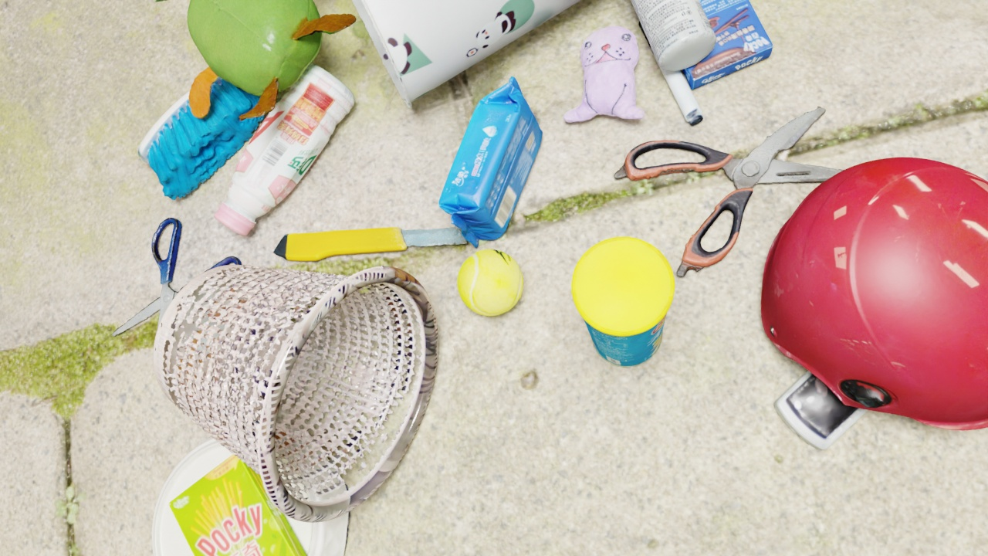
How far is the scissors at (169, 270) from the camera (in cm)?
79.2
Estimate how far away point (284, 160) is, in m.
0.74
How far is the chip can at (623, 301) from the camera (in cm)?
59.0
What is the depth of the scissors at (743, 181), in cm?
69.8
